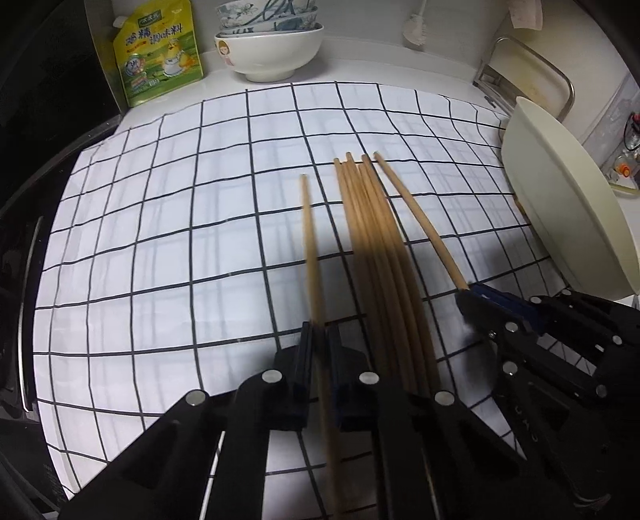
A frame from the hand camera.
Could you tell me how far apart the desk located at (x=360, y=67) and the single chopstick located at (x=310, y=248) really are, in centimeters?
33.9 centimeters
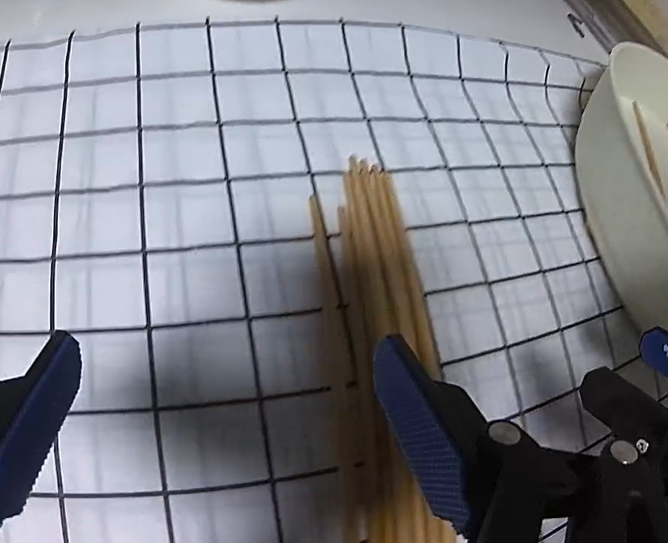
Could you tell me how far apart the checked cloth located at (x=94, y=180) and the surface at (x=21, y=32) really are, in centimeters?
16.4 centimeters
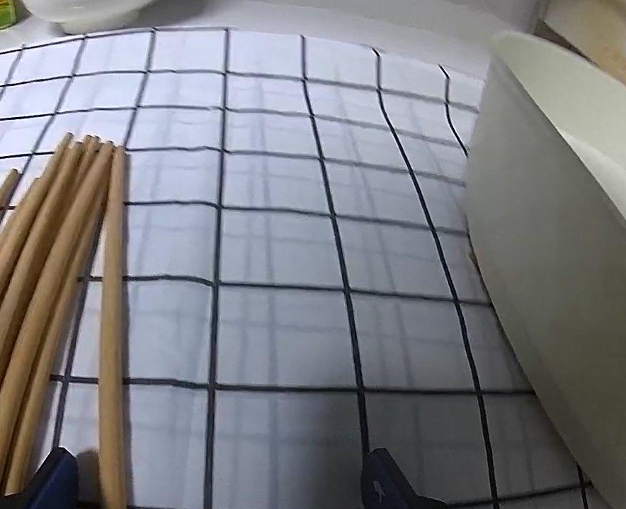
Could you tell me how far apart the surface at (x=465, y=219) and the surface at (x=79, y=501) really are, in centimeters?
19.9 centimeters
